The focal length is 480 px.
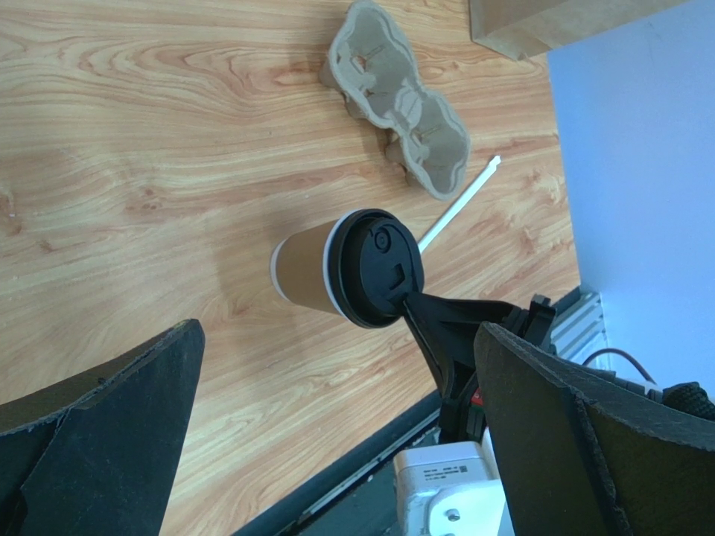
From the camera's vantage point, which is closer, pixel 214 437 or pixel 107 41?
pixel 107 41

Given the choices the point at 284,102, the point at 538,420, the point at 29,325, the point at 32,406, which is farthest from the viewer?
the point at 284,102

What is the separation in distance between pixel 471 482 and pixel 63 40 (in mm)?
362

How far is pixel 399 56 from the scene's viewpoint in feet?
1.600

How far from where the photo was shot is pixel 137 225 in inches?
13.54

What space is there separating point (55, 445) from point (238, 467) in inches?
13.95

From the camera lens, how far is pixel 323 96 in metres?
0.467

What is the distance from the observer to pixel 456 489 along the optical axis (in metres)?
0.210

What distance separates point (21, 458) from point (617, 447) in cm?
8.6

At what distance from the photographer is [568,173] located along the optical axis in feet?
2.863

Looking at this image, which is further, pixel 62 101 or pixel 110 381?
pixel 62 101

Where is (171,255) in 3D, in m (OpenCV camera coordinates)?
(-0.141, -0.009, 0.361)

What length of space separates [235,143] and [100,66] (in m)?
0.112

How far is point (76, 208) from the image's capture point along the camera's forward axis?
1.039 feet

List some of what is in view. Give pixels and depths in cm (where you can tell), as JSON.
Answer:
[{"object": "takeout coffee", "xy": [310, 265], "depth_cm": 36.2}, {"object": "white stick", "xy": [458, 203]}]

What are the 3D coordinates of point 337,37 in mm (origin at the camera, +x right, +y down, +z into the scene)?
(-18, -201, 422)

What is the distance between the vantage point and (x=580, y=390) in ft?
0.301

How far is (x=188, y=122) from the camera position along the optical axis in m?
0.373
